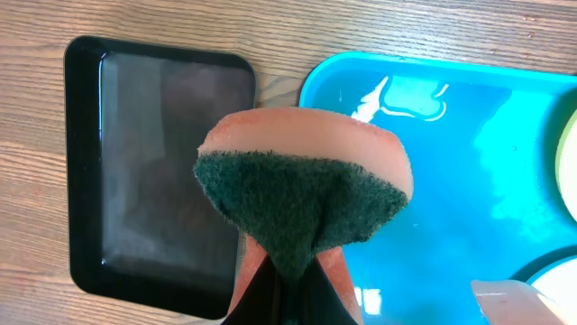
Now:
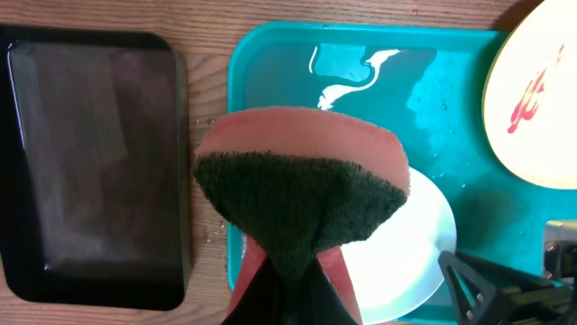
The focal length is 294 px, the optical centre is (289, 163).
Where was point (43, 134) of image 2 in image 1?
[118, 137]
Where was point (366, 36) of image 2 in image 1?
[440, 72]
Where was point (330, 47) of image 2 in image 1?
[402, 80]
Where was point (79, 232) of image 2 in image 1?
[136, 231]
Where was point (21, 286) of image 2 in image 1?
[80, 276]
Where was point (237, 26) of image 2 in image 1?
[312, 52]
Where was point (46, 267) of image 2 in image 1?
[103, 261]
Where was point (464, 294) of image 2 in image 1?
out of view
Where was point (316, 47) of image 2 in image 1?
[387, 78]
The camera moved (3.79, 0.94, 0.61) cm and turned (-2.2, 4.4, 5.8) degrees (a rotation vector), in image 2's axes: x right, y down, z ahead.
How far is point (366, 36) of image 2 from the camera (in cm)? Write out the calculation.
In image 1: (440, 72)
Lens distortion: small
Corrected for the turn = (440, 72) rotated by (2.2, -4.4, -5.8) degrees = (404, 49)
Shift in x = 404 - 366 = 38 px
Pixels from centre = 404 - 289 = 115 px
Depth = (focal length * move right - pixels from centre * move ahead) / shift = (294 * 3.79 - 115 * 0.61) / 38 = (1114.26 - 70.15) / 38 = 1044.11 / 38 = 27.5 cm
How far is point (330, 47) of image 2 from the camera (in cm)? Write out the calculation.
In image 1: (402, 80)
Lens distortion: small
Corrected for the turn = (402, 80) rotated by (2.2, -4.4, -5.8) degrees = (369, 60)
Shift in x = 369 - 330 = 39 px
Pixels from centre = 369 - 289 = 80 px
Depth = (focal length * move right - pixels from centre * move ahead) / shift = (294 * 3.79 - 80 * 0.61) / 39 = (1114.26 - 48.8) / 39 = 1065.46 / 39 = 27.3 cm
